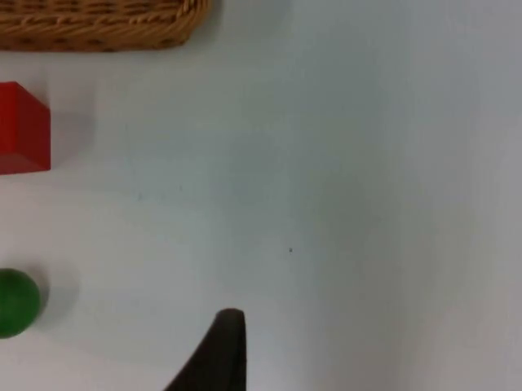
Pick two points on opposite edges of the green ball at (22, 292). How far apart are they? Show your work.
True size ≈ 3.9 cm
Edge pixels: (22, 271), (22, 331)
Size in the image = 331 − 271 = 60 px
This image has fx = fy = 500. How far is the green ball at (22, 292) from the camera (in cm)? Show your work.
Depth = focal length × true size ÷ size in the image = 500 × 3.9 ÷ 60 = 32.5 cm
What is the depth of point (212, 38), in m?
0.387
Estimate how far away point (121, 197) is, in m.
0.363
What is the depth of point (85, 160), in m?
0.369
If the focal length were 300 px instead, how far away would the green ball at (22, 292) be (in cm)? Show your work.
Depth = focal length × true size ÷ size in the image = 300 × 3.9 ÷ 60 = 19.5 cm
